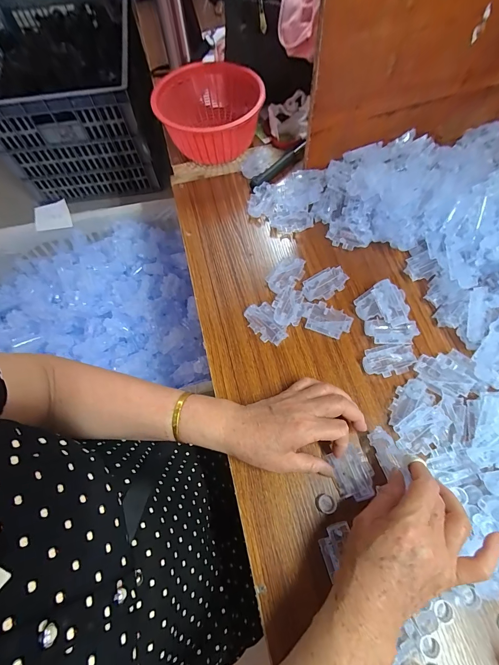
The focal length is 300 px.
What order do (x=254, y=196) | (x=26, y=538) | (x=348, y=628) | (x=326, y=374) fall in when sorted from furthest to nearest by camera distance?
1. (x=254, y=196)
2. (x=326, y=374)
3. (x=348, y=628)
4. (x=26, y=538)

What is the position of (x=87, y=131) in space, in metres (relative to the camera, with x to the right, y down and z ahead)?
(-0.671, -0.823, 1.388)

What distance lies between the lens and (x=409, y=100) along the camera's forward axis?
0.511m

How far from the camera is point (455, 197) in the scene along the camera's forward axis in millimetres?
431

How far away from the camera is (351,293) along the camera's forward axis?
0.453 m

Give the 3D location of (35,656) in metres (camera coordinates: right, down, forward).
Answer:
(-0.118, 0.179, 0.149)

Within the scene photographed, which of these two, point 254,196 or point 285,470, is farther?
point 254,196

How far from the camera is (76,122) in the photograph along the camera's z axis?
4.434 feet

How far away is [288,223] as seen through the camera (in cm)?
51.7

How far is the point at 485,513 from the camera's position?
0.292 metres

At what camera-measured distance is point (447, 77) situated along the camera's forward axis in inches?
19.49

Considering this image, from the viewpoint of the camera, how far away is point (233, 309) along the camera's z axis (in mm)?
449

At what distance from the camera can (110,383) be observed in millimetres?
329

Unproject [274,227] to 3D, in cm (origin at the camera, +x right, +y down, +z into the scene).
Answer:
(4.4, -16.9, 52.0)

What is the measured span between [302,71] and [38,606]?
79.6 centimetres

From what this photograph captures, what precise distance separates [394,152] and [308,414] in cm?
47.1

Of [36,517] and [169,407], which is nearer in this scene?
[36,517]

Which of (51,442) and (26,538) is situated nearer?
(26,538)

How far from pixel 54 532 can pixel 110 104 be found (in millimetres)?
1551

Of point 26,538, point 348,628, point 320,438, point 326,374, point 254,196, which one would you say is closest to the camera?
point 26,538

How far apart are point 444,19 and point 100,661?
762mm

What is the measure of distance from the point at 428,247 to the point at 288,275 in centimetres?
21.1

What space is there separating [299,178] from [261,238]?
0.141 metres
